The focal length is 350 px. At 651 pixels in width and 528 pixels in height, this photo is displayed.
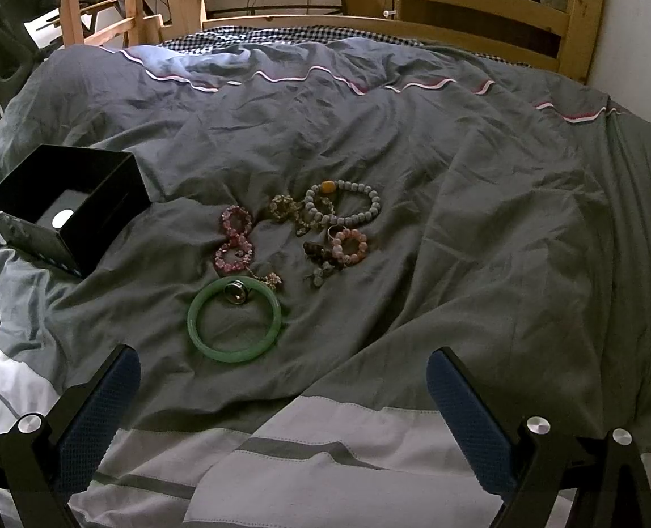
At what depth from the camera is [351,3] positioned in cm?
138.8

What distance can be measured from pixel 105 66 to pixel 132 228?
1.060 feet

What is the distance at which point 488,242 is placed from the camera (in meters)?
0.25

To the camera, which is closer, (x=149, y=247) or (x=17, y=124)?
(x=149, y=247)

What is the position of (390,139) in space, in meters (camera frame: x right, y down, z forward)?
(0.080, -0.147, 0.394)

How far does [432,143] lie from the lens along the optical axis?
1.242 feet

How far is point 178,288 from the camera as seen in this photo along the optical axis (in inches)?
10.80

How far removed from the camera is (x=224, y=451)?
0.19 meters

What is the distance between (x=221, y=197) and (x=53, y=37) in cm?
220.7

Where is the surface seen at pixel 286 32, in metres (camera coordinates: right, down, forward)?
(-0.085, -0.589, 0.748)

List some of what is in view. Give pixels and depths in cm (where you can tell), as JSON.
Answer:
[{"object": "pale pink bead bracelet", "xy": [349, 245]}, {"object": "metal ring", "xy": [236, 293]}, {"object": "grey bead bracelet", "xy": [345, 204]}, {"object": "open black box", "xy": [67, 205], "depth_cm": 33.3}, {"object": "green jade bangle", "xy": [236, 327]}]

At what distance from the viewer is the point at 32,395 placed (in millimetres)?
190

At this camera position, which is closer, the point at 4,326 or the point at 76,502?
the point at 76,502

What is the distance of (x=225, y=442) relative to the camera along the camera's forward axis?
19.8 centimetres

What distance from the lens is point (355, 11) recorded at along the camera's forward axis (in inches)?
56.50

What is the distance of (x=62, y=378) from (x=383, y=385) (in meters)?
0.25

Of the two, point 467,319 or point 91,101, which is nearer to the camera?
point 467,319

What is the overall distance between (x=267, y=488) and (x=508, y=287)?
16.2cm
